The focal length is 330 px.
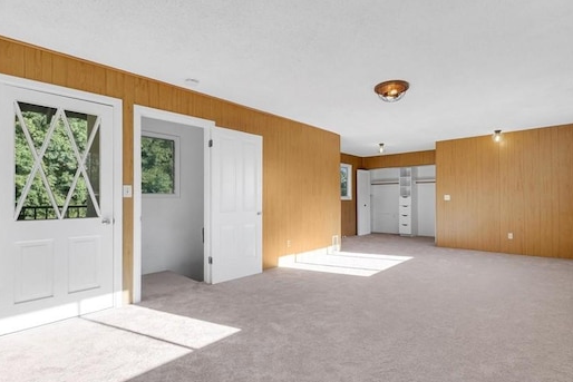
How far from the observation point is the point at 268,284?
4.41m

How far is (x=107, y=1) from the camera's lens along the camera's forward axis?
7.93 ft

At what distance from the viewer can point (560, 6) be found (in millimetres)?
2244

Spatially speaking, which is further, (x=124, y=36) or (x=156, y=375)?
(x=124, y=36)

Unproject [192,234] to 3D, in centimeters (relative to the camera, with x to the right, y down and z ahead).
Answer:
(-163, 76, 592)

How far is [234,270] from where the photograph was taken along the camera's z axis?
15.6ft

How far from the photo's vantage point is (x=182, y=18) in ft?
8.57

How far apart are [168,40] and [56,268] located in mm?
2348

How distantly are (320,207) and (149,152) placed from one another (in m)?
3.21

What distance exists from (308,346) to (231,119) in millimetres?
3392

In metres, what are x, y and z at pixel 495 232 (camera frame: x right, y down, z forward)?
(4.44, 0.87, 6.72)

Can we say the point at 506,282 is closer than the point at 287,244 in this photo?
Yes

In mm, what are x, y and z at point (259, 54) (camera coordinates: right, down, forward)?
(-253, -1318, 3210)

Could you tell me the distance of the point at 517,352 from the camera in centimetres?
231

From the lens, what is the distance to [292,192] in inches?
232

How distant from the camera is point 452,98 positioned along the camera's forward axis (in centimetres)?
441

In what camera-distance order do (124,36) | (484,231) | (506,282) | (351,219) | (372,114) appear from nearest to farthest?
(124,36)
(506,282)
(372,114)
(484,231)
(351,219)

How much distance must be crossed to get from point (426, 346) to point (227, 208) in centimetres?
306

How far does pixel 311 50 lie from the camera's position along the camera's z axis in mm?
3096

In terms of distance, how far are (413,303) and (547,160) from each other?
4795mm

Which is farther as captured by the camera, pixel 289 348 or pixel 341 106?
pixel 341 106

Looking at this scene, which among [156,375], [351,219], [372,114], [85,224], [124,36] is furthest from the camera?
[351,219]

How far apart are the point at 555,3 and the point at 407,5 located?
3.43 ft
